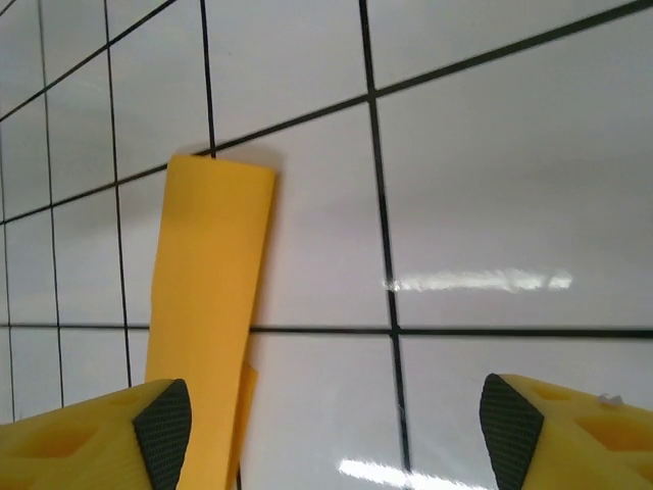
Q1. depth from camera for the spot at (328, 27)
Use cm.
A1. Roughly 18.3 centimeters.

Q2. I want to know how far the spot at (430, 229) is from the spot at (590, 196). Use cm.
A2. Roughly 5.4 centimeters.

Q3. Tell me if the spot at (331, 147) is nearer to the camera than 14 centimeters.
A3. No.

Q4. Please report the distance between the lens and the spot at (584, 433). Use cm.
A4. Roughly 6.5 centimeters.

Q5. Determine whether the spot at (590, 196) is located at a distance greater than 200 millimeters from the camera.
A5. No.

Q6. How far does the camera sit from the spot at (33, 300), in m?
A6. Roughly 0.356 meters.

